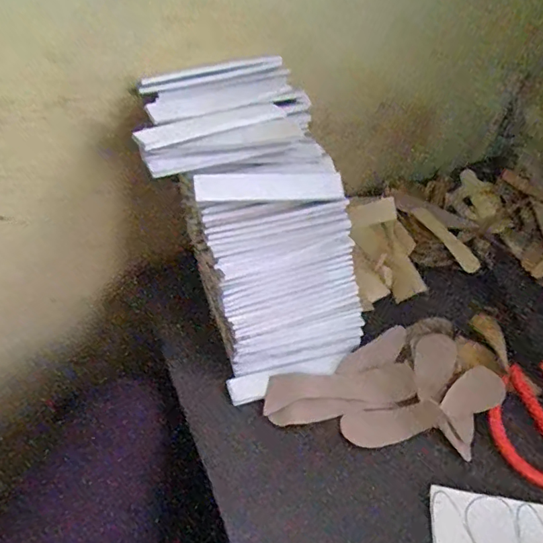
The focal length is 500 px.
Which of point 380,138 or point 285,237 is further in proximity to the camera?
point 380,138

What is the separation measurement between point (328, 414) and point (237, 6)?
334 mm

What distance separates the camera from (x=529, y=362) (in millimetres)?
422

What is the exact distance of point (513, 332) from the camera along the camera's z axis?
440mm

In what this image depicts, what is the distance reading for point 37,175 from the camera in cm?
40.4

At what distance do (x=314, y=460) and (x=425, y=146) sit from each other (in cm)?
35.6

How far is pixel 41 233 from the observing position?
0.455 metres

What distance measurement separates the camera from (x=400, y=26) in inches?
19.80

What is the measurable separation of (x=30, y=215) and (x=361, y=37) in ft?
1.170

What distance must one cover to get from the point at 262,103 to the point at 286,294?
145 mm

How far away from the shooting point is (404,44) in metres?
0.514

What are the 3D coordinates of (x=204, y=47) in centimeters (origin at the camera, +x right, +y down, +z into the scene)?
(-5.4, -18.2, 40.4)

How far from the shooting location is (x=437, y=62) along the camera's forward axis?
1.735 ft

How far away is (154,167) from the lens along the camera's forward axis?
12.68 inches

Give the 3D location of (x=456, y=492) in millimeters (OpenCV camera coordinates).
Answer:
(128, 153, 344)

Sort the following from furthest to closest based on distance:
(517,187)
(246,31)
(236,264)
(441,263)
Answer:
(517,187), (441,263), (246,31), (236,264)

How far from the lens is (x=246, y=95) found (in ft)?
1.197

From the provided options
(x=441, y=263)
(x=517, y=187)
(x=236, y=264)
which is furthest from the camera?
(x=517, y=187)

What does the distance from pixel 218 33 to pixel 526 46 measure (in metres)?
0.334

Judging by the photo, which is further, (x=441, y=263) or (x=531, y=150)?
(x=531, y=150)

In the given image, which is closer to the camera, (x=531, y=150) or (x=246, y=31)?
(x=246, y=31)

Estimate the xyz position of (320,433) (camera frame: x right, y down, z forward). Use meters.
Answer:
(0.037, 0.122, 0.375)
